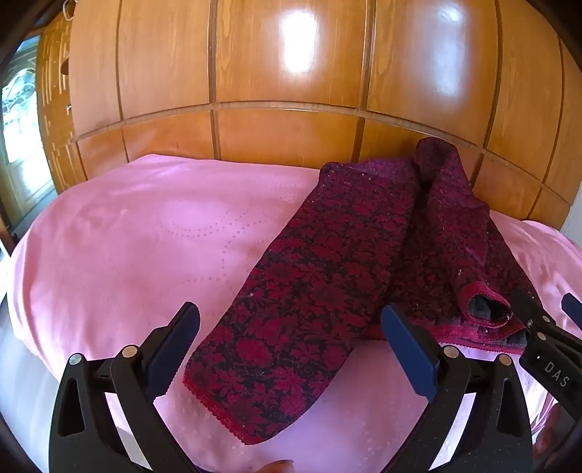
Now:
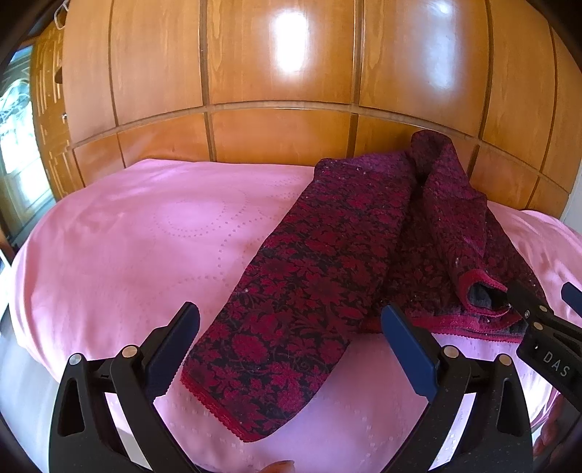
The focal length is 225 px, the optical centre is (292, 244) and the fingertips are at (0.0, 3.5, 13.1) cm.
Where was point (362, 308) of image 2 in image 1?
[365, 316]
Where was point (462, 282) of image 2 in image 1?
[463, 293]
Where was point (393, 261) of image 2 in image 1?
[396, 269]
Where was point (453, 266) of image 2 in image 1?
[456, 277]
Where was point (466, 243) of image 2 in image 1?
[468, 253]
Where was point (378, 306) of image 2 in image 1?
[380, 312]
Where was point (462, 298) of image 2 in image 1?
[463, 308]
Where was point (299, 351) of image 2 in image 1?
[303, 356]
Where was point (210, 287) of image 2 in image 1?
[213, 289]
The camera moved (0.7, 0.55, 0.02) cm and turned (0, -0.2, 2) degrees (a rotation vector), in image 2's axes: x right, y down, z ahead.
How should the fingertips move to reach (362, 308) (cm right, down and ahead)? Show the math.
Match in image 1: (365, 316)
Lens distortion: small
Corrected for the turn = (365, 316) rotated by (0, 0.2, -2) degrees = (368, 313)
Shift in x = 368 - 362 = 6 px, too small to triangulate
Depth ~ 20.0 cm
Right of the camera ~ 6.6 cm
Down from the camera ~ 6.1 cm
Offset = (right, down, depth) - fingertips = (6.6, 6.1, 20.0) - (0.0, 3.5, 13.1) = (6.6, 2.6, 6.9) cm
Would the fingertips close on that exact spot? no
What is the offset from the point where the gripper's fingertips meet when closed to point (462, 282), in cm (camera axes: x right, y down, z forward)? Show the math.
Match in image 1: (463, 293)
Lens distortion: too large to triangulate
Depth ~ 16.1 cm
Right of the camera ~ 15.6 cm
Down from the camera ~ 3.5 cm
Offset = (right, down, depth) - fingertips = (15.6, 3.5, 16.1) - (0.0, 3.5, 13.1) = (15.6, 0.0, 3.0) cm
Would the fingertips close on that exact spot? no
